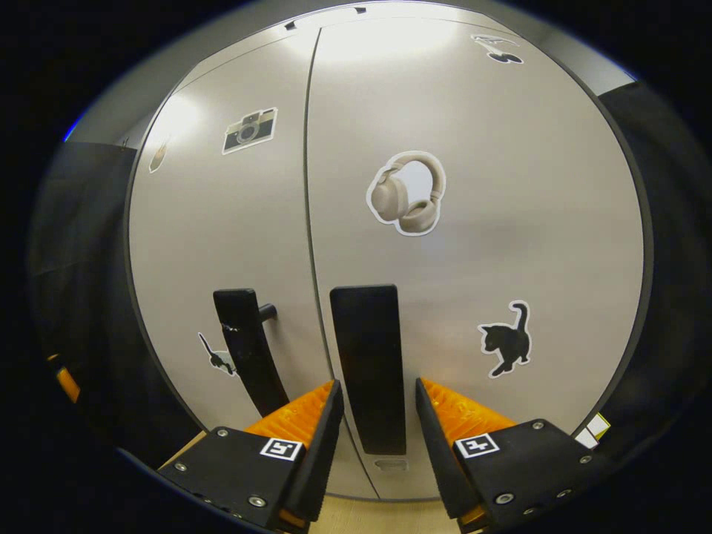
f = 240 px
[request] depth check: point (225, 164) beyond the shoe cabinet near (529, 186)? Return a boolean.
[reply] true
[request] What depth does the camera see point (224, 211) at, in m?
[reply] That's 0.151 meters.
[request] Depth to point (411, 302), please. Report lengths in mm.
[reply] About 130 millimeters from the camera.
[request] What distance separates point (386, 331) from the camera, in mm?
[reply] It's about 97 millimeters away.
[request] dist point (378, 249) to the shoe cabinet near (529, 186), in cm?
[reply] Close to 10.3 centimeters.
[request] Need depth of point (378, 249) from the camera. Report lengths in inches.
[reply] 5.1 inches or so.
